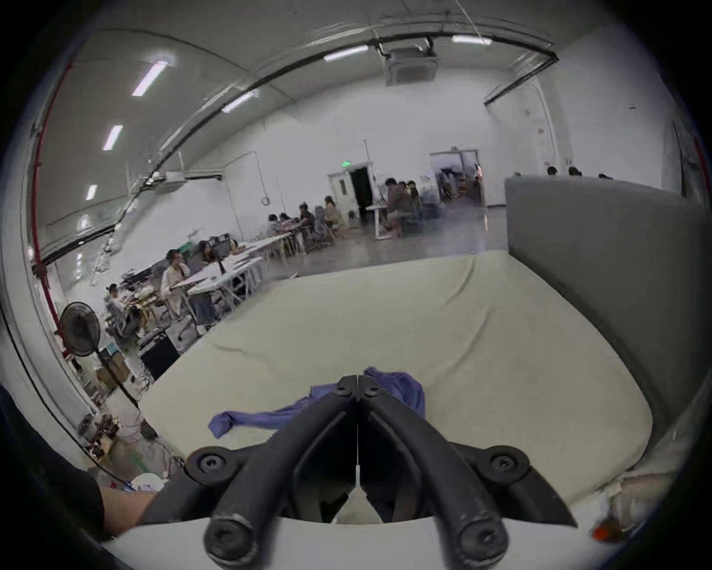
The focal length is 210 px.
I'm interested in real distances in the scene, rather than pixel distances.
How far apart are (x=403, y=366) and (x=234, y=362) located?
0.719m

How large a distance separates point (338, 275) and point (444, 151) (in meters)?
6.523

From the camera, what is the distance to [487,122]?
182.60 inches

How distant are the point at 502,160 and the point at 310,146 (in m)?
6.578

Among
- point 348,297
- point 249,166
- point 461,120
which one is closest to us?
point 348,297

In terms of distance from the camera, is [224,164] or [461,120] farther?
[224,164]

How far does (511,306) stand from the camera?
70.3cm

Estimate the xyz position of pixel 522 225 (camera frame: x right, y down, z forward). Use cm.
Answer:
(96.4, -34.4, 93.8)

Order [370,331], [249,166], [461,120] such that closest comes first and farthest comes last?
[370,331] < [461,120] < [249,166]

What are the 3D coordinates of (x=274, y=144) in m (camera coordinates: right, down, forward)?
(-3.025, -5.254, 6.339)

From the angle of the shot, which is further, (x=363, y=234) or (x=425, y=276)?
(x=363, y=234)

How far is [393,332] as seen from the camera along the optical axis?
0.781 m

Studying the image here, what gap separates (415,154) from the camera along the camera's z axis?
18.922 feet

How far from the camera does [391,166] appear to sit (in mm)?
6102

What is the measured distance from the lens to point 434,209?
220.41 inches

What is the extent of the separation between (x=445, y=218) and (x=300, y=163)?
5.255 meters

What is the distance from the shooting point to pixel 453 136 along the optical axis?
5198 mm

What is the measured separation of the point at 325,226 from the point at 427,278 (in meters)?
4.225

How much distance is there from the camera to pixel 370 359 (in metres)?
0.677

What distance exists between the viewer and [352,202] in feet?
22.628

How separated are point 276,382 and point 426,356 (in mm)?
518

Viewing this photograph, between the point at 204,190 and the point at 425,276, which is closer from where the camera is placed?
the point at 425,276

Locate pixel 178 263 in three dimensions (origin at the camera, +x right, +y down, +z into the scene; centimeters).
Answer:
(-227.0, -28.3, 207.4)
